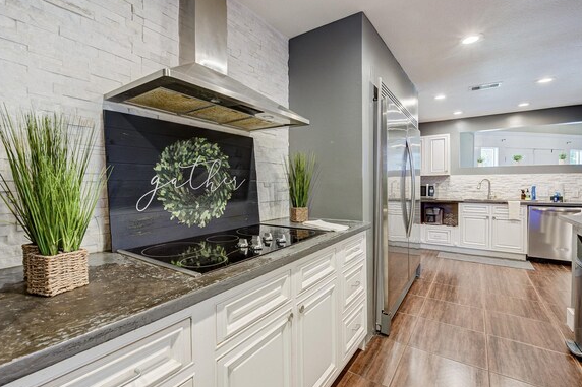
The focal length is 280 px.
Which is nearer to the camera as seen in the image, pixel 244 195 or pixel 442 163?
pixel 244 195

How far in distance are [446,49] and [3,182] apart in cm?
336

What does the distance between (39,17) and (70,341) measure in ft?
4.12

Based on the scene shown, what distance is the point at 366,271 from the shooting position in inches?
84.8

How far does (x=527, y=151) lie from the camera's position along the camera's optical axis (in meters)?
5.32

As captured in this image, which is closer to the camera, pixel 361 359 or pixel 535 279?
pixel 361 359

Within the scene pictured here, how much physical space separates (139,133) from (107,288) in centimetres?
86

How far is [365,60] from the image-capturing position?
2191 millimetres

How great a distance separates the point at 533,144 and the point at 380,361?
5674mm

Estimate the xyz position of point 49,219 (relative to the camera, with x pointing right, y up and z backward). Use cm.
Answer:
(-70, -8, -84)

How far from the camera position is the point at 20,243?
1.08 meters

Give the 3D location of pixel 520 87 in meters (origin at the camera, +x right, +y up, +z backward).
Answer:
(3.13, 1.44, -3.81)

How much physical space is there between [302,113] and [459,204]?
393cm

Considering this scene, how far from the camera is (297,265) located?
1298 mm

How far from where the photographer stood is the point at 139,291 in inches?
32.3

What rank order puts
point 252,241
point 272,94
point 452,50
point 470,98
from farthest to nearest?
1. point 470,98
2. point 452,50
3. point 272,94
4. point 252,241

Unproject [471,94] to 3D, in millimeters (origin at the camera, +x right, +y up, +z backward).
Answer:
(2657, 1444, -4125)

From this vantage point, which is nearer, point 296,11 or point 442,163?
point 296,11

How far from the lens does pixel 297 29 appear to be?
7.85ft

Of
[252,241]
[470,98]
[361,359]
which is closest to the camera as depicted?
[252,241]

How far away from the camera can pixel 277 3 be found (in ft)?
6.72

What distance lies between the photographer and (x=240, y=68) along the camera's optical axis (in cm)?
206

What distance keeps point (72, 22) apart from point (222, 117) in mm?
755
